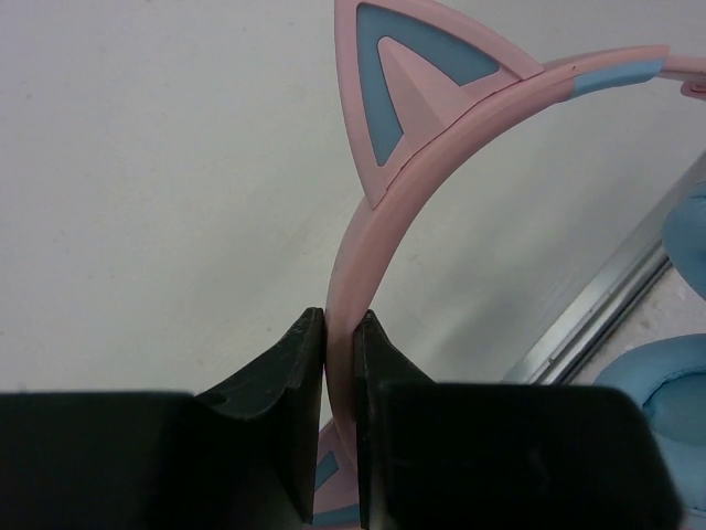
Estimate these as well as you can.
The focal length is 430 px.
**Question:** Along the viewing direction, how far away is pixel (348, 487)?
**Answer:** Judging by eye, pixel (348, 487) is 13.7 cm from the camera.

**Question:** depth of pixel (643, 329)
**Answer:** The distance from the camera to pixel (643, 329) is 33.2 cm.

**Question:** Relative to the camera, is pixel (233, 400) nearer than pixel (428, 54)? Write 1 for yes and 0 for no.
**Answer:** 1

**Question:** What's the straight distance from pixel (233, 400) over to pixel (417, 306)?
**Answer:** Taking depth into account, pixel (233, 400) and pixel (417, 306) are 28.1 cm apart.

